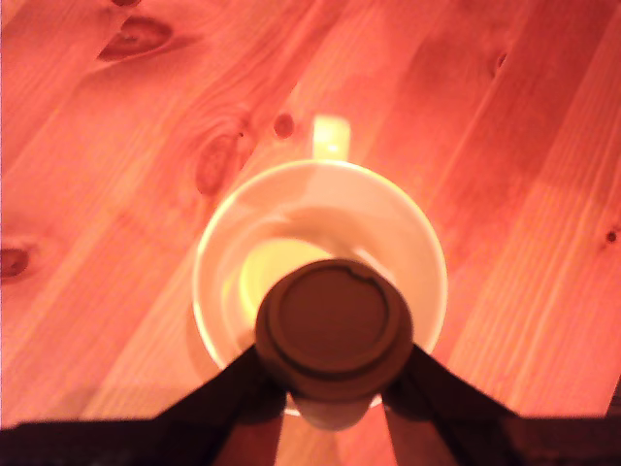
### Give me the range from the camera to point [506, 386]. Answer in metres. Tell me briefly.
That's 0.221 metres.

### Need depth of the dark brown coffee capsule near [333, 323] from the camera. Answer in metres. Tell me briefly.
I'd say 0.100 metres.

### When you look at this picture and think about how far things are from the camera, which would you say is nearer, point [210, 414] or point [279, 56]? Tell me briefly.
Point [210, 414] is the nearer one.

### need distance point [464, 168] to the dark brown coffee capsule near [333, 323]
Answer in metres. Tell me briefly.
Around 0.169 metres, point to point.

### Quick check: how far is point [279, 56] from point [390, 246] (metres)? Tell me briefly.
Just about 0.130 metres.

